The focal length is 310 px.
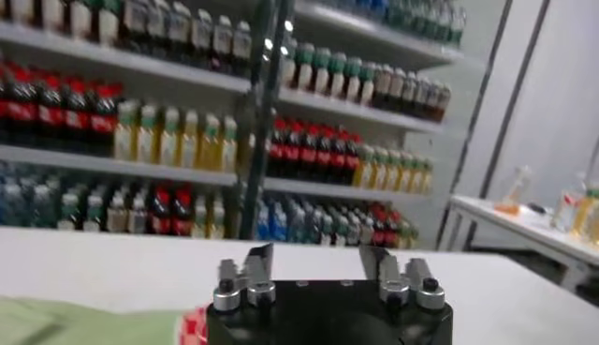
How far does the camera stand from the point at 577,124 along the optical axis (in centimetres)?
272.2

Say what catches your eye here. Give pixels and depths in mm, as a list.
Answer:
- green fabric [84, 323]: 290 mm

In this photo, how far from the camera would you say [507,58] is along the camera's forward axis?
7.537 ft

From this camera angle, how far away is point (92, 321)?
0.295m

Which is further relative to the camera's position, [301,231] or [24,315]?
[301,231]

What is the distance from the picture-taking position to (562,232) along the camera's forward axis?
3.710ft

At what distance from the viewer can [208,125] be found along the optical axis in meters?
1.166

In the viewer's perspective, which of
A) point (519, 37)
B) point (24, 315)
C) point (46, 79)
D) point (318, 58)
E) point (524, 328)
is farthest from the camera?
point (519, 37)

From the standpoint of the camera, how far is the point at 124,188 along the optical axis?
122.0 centimetres

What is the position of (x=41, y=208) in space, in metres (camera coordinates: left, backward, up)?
(0.877, -1.023, -0.110)

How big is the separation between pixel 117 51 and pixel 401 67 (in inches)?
54.06

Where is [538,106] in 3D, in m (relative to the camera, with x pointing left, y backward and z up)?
(-1.961, -2.522, 0.574)

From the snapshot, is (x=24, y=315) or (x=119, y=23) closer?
(x=24, y=315)

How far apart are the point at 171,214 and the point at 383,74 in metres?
1.063

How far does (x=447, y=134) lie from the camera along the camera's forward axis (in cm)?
150.8

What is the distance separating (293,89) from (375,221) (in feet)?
2.401

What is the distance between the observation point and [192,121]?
113.5cm

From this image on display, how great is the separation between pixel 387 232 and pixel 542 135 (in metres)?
2.092
